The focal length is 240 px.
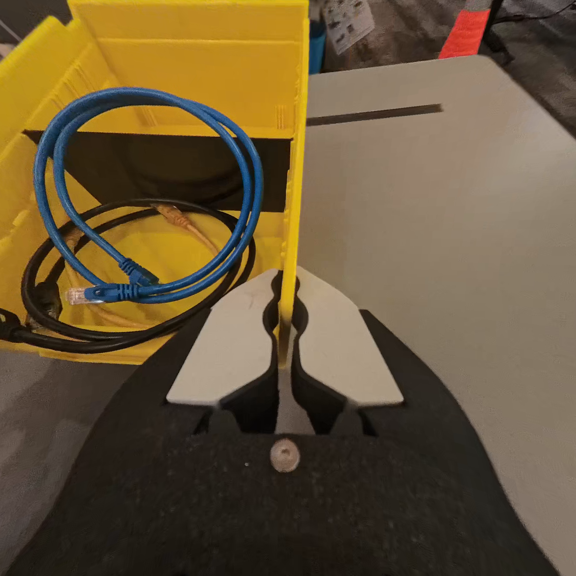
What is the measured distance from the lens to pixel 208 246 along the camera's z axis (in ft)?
0.72

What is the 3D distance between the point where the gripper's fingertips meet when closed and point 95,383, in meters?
0.22

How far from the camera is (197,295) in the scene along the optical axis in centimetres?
20.0

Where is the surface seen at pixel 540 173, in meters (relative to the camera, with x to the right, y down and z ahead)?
(0.313, -0.142, 0.300)

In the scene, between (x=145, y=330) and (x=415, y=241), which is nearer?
(x=145, y=330)

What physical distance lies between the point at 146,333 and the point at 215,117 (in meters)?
0.15

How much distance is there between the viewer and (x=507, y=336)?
8.33 inches

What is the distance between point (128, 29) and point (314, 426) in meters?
0.38

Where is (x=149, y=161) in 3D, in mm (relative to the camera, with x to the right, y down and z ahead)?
(-112, -103, 196)

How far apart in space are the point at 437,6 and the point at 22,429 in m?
3.90

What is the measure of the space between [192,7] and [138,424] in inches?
12.48

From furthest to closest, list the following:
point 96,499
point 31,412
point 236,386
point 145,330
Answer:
1. point 31,412
2. point 145,330
3. point 236,386
4. point 96,499

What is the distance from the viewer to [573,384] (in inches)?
7.48

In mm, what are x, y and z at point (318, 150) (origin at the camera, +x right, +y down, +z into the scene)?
(45, -205, 361)

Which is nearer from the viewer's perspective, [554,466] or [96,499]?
[96,499]

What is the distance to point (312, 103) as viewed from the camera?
16.64 inches

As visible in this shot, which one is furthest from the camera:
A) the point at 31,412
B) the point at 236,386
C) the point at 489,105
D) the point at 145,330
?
the point at 489,105

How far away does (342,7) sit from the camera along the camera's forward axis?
62.78 inches

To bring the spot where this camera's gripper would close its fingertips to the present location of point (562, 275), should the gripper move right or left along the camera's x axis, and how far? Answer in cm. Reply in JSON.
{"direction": "right", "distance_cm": 26.6}

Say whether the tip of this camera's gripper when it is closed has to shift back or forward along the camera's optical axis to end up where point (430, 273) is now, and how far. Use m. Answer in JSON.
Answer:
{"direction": "forward", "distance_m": 0.104}

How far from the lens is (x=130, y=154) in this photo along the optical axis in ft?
0.63

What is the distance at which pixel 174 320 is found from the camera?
0.14 meters

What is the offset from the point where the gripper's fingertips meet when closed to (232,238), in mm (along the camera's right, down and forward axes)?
(-36, -23, 17)

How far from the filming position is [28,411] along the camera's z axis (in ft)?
0.71

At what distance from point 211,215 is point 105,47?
194 mm

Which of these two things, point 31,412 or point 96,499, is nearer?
point 96,499

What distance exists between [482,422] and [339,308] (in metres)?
0.18
